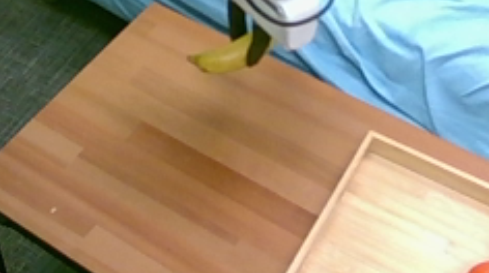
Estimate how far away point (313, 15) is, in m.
0.962
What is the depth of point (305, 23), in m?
0.962
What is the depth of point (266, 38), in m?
1.065
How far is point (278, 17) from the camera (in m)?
0.975
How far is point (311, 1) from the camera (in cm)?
95.1
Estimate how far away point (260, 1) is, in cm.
100.0
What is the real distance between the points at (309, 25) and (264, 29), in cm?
8.7
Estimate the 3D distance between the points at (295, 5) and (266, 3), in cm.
5.3
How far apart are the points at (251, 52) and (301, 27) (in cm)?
13.2
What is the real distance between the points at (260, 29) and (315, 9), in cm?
10.0
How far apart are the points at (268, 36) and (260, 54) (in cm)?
3.7
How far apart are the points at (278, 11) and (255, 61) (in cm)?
13.8
